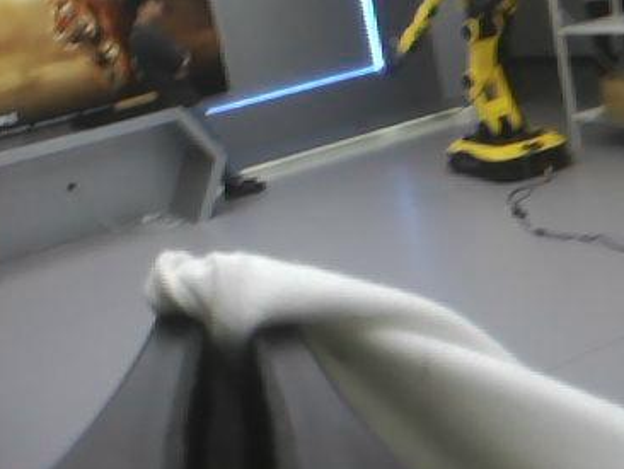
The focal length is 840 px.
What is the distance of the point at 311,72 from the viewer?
4756 millimetres

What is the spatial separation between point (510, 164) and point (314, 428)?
13.436ft

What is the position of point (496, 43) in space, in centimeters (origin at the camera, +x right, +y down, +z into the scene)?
(88.2, -91.9, 409.2)

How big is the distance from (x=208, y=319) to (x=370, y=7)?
193.04 inches

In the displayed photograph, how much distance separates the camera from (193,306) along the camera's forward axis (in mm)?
110

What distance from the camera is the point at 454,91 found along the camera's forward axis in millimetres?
5203

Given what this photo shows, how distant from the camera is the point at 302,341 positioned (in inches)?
4.26

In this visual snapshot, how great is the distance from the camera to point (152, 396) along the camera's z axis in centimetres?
9.2

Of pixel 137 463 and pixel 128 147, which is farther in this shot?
pixel 128 147

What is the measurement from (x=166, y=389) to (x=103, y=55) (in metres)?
4.372

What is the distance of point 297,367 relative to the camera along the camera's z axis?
0.326ft

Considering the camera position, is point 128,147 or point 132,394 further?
point 128,147

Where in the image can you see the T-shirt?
(198, 285)

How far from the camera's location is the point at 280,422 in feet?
0.291

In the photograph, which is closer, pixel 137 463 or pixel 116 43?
pixel 137 463

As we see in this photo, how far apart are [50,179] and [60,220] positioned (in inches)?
9.12

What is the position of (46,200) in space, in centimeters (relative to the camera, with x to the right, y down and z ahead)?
(-142.2, -17.7, 442.6)

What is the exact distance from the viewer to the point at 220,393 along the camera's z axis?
11.1cm
